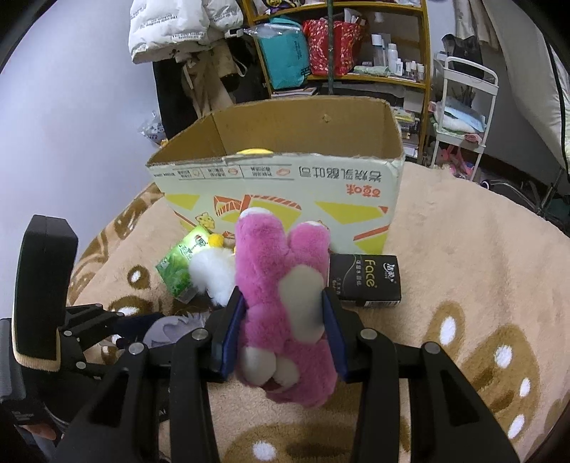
camera to the point at (441, 94) distance pls
No need to be exact.
That's 55 cm.

I need to know which of the pink bear seen at (281, 303) and the black tissue pack seen at (364, 280) is farther from the camera.
The black tissue pack.

In this picture, how far from the camera is the tan patterned blanket seen at (463, 267)? No need to be exact.
Roughly 17 cm from the viewpoint.

What is the distance between the camera and the cardboard box seen at (278, 184)? No need to be exact.
Estimated at 16 cm.

Range to the point at (248, 372)? No need to be exact.
It's about 8 cm away.

Please determine how far apart the tan patterned blanket seen at (463, 267) and the point at (315, 207) are. No need to be exact.
It's about 17 cm.

What's the straight distance from the black tissue pack seen at (364, 280) over to the pink bear seen at (281, 303)? No need to be exact.
Roughly 10 cm.

How much further away from here is the point at (315, 207) than the point at (252, 364)? No need to be exact.
Around 9 cm deeper.

